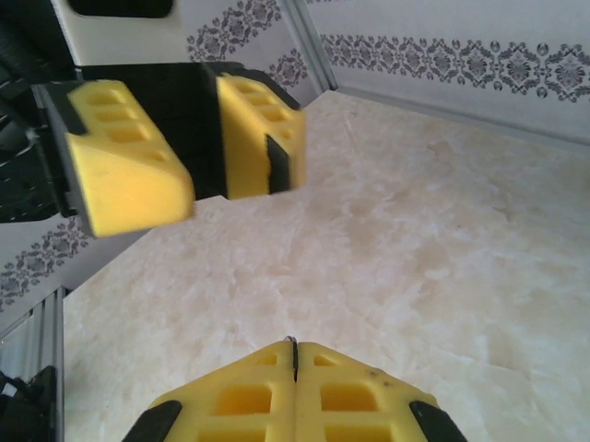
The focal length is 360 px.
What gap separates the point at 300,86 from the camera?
835mm

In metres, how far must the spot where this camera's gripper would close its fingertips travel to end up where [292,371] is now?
0.02

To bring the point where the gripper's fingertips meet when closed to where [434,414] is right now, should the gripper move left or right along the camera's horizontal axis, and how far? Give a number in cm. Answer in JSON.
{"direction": "right", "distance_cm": 2.2}

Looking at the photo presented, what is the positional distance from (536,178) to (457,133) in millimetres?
141

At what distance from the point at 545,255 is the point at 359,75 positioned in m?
0.52

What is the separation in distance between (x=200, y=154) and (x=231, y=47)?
0.63 m

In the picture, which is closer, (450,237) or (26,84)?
(26,84)

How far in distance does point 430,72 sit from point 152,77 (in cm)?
53.2

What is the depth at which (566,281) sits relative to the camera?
331 mm

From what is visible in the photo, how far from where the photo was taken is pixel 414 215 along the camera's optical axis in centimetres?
46.2

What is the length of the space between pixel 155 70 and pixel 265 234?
41.9 cm

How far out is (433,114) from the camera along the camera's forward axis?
1.964 ft

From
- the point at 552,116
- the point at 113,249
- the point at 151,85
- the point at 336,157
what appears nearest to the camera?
the point at 151,85

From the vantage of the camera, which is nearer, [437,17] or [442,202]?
[442,202]

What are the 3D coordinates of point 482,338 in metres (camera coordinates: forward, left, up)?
(0.331, -0.172, -0.104)

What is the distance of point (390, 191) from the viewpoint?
0.51 metres

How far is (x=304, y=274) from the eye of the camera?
0.48 metres

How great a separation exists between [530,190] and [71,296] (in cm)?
78.3

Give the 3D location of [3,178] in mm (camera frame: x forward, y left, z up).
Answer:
(212, 173, 28)

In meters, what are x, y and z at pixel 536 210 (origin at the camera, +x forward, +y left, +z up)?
(0.391, -0.262, 0.016)

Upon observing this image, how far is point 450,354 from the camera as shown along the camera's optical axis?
0.33 metres

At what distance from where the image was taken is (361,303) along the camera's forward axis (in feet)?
1.35

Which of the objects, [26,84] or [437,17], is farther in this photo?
[437,17]

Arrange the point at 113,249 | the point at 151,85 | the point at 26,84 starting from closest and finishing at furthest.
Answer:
the point at 151,85, the point at 26,84, the point at 113,249

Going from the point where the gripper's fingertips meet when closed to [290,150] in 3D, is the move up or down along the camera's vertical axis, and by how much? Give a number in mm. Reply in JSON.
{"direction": "up", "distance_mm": 61}

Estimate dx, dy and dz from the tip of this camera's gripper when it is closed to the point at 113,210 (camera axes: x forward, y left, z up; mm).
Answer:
(17, 56, 40)

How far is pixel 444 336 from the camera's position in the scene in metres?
0.35
